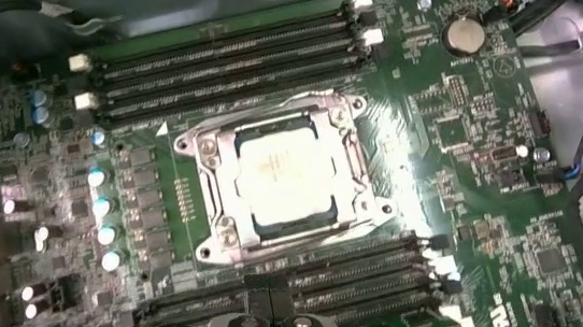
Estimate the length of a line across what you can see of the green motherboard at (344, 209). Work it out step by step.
Physical span: about 28.4 cm
Endpoints: (13, 281), (556, 163)
Apparent span = sqrt((556 - 13)^2 + (281 - 163)^2) = 556 px
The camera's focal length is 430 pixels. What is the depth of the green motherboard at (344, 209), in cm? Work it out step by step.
Depth = focal length * physical span / apparent span = 430 * 28.4 / 556 = 22.0 cm
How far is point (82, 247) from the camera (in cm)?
21.3
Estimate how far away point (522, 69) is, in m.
0.23
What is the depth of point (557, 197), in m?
0.22
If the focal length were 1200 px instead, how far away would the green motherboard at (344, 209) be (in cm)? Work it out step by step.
Depth = focal length * physical span / apparent span = 1200 * 28.4 / 556 = 61.3 cm
